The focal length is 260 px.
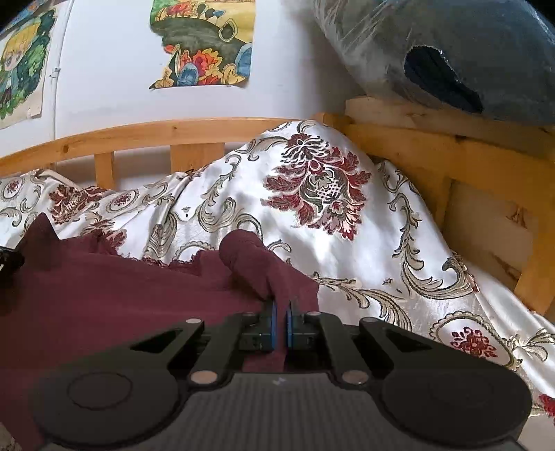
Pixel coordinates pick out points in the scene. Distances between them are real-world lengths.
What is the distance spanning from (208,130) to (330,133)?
25.7 centimetres

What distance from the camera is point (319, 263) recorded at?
271 mm

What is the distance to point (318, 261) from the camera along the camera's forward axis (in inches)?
10.74

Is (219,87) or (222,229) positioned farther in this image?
(219,87)

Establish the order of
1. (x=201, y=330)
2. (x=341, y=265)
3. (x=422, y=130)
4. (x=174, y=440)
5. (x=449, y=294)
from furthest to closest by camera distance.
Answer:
(x=422, y=130)
(x=341, y=265)
(x=449, y=294)
(x=201, y=330)
(x=174, y=440)

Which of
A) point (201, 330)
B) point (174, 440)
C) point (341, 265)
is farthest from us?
point (341, 265)

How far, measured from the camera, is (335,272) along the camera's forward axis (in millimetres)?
265

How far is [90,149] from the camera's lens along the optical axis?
0.434 m

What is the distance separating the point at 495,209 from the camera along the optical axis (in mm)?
216

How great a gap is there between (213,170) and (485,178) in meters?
0.410

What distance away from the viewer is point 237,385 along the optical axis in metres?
0.053

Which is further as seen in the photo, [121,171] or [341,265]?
[121,171]

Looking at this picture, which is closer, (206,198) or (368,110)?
(206,198)

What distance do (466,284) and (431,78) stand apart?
0.211 meters

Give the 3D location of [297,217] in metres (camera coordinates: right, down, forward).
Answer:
(0.020, -0.031, 0.315)

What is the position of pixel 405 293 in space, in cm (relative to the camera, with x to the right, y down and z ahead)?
(11.9, 4.9, 22.5)

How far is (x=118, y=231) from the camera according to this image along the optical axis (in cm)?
30.9

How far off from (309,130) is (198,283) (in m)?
0.315

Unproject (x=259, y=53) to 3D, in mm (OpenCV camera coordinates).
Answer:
(-52, -452, 497)

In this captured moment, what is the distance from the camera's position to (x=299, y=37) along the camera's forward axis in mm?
495

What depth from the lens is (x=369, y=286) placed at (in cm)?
24.4

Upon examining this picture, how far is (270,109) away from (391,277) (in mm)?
494

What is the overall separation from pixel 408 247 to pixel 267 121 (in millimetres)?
397
